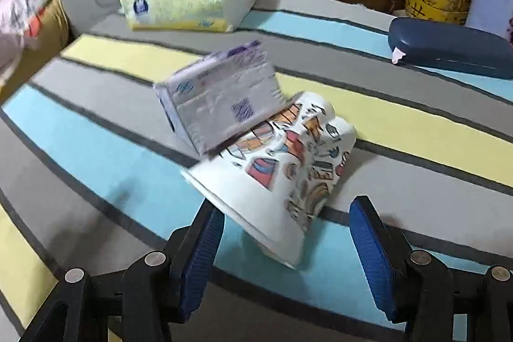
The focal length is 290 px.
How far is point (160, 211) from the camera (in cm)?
15.0
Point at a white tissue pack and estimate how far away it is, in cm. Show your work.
Position in the image: (224, 93)
Opposite edges: (202, 58), (241, 133)
Apparent span = √((241 − 202)² + (133 − 58)²) = 85 px
Actual span ≈ 4.1 cm
Depth = focal length × actual span / apparent span = 290 × 4.1 / 85 = 14.0 cm
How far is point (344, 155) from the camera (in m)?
0.160
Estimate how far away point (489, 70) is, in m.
0.237
